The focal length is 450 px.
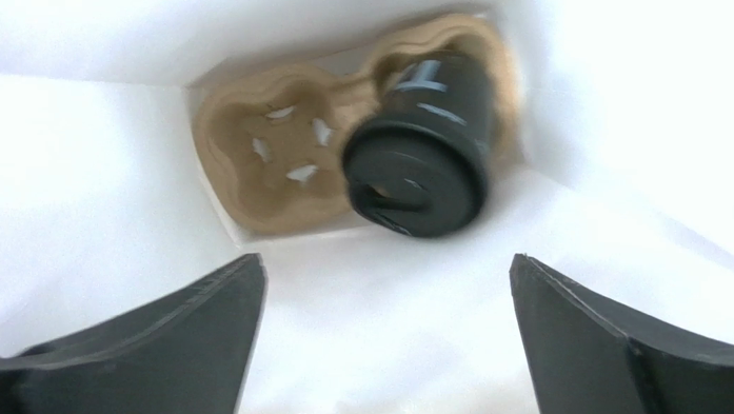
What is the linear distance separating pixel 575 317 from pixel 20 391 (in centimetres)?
9.5

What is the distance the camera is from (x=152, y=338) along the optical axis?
82mm

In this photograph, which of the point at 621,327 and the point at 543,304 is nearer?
the point at 621,327

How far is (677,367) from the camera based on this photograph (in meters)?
0.06

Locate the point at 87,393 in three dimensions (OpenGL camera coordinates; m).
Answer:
(-0.039, -0.026, -0.065)

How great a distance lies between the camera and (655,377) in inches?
2.60

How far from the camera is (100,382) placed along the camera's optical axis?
0.223ft

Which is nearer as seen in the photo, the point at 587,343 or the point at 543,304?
the point at 587,343

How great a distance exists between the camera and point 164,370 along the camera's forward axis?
0.09m

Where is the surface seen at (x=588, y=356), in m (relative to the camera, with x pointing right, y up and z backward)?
(0.045, -0.031, -0.090)

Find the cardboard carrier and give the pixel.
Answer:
(263, 151)

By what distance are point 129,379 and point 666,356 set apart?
0.08m

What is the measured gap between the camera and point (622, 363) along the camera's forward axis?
76 millimetres

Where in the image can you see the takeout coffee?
[418, 161]

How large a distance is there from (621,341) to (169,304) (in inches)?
3.58

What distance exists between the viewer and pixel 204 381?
10.4 centimetres

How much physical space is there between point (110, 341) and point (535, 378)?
103 millimetres

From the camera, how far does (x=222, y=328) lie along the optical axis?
0.373 ft
